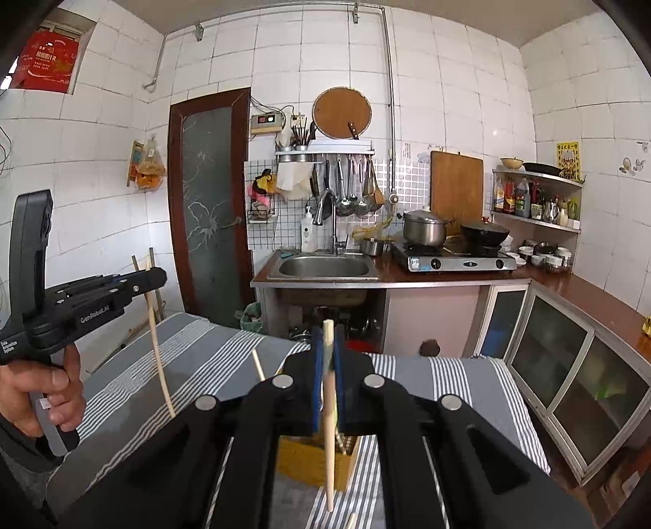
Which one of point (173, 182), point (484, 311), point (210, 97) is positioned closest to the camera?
point (484, 311)

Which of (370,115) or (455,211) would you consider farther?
(455,211)

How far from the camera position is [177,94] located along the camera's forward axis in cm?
125.7

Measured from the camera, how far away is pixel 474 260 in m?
1.12

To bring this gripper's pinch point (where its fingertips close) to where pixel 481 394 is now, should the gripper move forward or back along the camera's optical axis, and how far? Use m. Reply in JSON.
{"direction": "forward", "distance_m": 0.281}

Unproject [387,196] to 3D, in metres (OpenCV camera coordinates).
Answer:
(0.376, -0.439, 1.475)

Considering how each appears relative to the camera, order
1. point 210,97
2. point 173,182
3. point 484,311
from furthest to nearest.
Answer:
point 173,182 → point 210,97 → point 484,311

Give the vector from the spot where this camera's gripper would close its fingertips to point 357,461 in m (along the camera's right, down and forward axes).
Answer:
(0.050, 0.276, 0.182)

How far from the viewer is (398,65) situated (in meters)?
1.22

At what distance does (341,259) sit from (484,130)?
1.42 metres

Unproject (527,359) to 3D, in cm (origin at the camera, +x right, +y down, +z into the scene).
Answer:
(120.7, 55.0, 106.1)

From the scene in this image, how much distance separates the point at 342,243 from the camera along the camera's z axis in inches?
59.22

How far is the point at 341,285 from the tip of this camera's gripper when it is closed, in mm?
933

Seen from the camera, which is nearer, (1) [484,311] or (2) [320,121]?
(1) [484,311]

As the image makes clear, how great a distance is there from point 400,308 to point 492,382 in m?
0.71

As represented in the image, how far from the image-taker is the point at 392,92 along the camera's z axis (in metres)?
1.27

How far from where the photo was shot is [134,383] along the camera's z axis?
410 millimetres

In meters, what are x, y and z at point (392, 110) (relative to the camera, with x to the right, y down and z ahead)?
(0.415, -0.992, 1.314)

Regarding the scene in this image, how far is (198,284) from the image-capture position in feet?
5.66

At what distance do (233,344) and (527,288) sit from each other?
4.836 ft

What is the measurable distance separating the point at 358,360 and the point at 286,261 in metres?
1.30

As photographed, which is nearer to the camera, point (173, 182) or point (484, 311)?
point (484, 311)

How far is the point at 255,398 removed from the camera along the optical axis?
0.07 m

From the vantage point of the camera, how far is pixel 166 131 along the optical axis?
1343mm

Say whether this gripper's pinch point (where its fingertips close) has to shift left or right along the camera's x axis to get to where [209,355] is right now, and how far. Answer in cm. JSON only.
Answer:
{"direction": "left", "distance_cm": 29.9}

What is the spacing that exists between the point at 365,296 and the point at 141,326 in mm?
1630

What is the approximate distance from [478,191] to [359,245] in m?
0.94
